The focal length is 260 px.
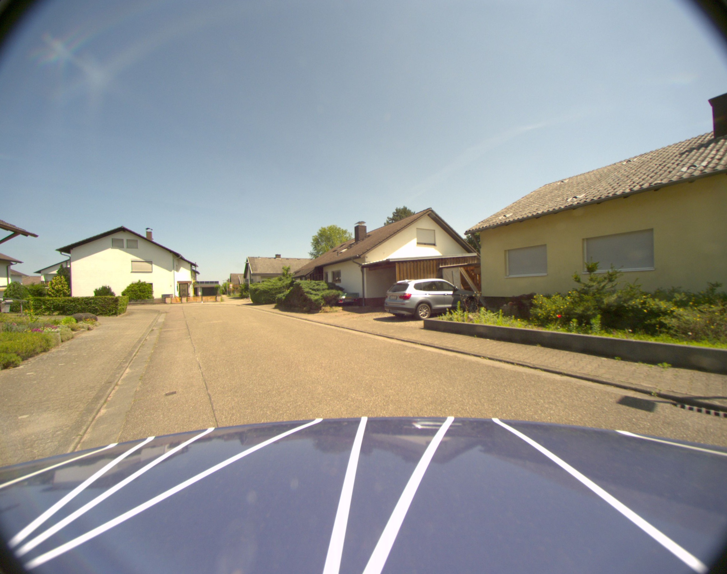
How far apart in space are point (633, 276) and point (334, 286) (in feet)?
49.0

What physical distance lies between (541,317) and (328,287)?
1303 cm

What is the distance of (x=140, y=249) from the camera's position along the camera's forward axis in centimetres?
3174

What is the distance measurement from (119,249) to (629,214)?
4421 cm

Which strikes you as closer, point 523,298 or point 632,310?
point 632,310

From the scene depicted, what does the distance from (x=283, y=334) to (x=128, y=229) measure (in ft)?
114

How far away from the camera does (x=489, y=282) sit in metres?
11.9

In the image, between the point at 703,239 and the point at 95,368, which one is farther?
the point at 703,239

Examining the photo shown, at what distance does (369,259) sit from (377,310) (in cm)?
366

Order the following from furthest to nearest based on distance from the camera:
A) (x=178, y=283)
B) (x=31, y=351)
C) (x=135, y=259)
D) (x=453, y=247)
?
(x=178, y=283) > (x=135, y=259) > (x=453, y=247) > (x=31, y=351)

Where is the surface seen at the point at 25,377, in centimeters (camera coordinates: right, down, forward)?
(-674, 174, 507)

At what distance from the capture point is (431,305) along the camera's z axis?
10434mm

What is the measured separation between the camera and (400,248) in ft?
58.4

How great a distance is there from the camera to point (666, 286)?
718cm

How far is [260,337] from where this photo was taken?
8625mm

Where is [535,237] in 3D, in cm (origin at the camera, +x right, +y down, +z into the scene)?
(677, -210, 1016)

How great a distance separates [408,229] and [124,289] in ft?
115

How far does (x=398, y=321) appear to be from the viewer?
11220 millimetres

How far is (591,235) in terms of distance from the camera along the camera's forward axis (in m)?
8.60

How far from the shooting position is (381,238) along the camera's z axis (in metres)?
17.6

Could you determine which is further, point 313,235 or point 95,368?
point 313,235

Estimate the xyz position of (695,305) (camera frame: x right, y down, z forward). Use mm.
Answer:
(7286, 348, 5631)

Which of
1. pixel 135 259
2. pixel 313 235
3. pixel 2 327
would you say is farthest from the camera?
pixel 313 235
